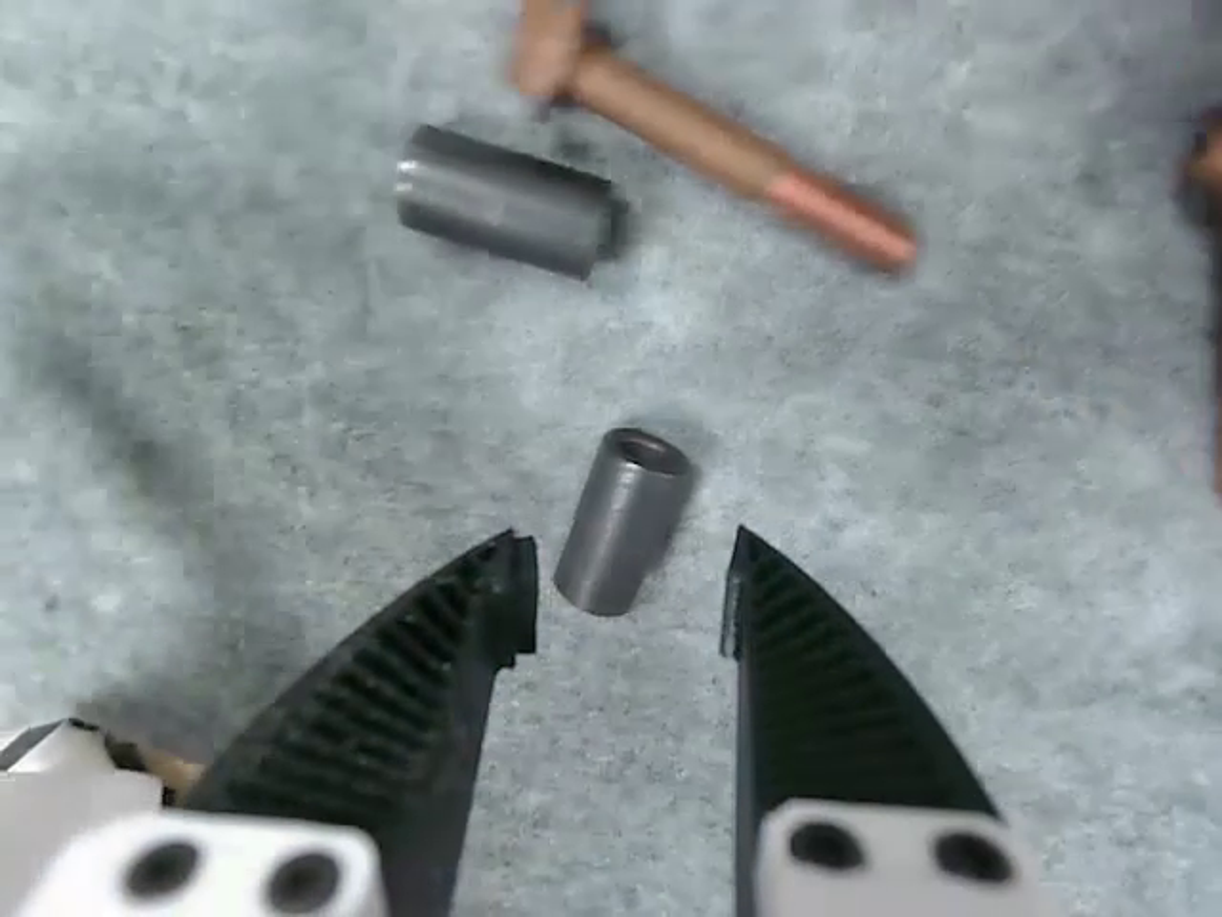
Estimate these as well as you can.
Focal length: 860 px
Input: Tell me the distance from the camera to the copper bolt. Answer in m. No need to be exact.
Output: Around 0.14m.
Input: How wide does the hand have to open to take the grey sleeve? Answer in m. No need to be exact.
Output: Around 0.02m.
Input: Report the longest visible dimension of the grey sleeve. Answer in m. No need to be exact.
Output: Around 0.04m.
